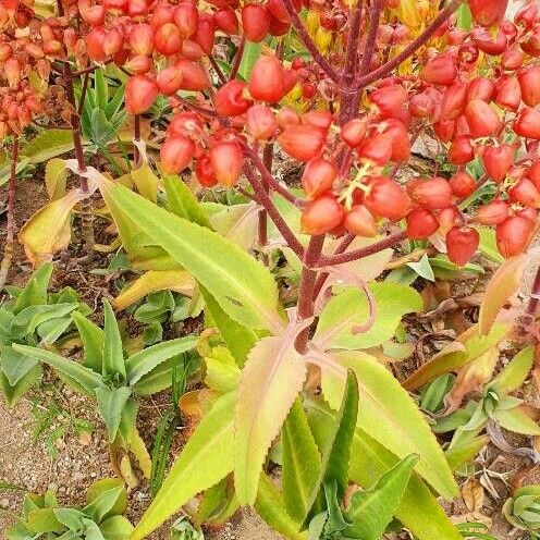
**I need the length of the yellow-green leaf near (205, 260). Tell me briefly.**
Probably 174 millimeters.

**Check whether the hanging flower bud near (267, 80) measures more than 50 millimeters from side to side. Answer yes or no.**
no

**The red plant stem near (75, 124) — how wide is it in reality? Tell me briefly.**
About 8 millimeters.

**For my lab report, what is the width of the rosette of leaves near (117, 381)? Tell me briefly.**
151 millimeters or so.

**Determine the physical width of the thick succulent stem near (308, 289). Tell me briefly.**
11 millimeters, roughly.

